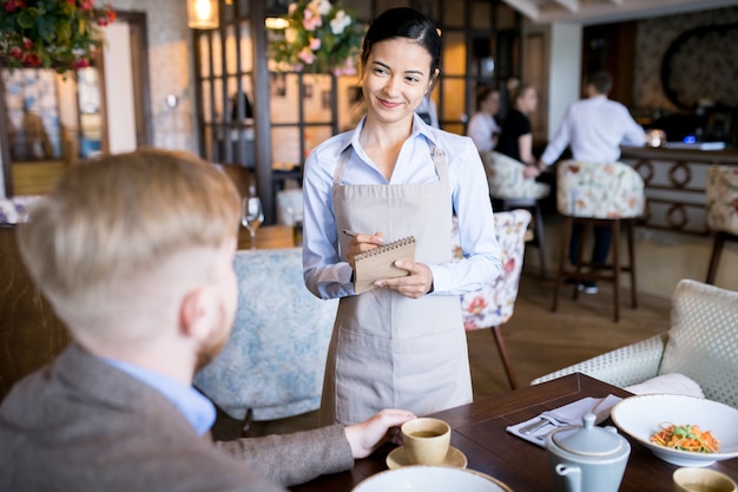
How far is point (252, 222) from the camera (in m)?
3.184
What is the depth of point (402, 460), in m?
1.155
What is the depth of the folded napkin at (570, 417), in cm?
135.4
